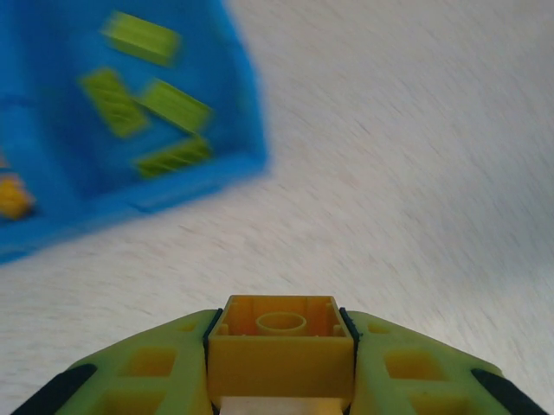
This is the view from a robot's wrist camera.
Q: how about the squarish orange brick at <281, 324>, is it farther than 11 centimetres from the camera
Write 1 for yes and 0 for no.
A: 0
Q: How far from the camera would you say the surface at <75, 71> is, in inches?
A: 12.9 inches
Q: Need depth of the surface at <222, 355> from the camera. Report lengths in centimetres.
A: 6.9 centimetres
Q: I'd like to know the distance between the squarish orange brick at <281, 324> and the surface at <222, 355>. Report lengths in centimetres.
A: 2.0 centimetres
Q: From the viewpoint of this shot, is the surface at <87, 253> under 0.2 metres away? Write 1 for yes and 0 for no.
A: 0
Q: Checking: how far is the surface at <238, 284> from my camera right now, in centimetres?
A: 29.0 centimetres
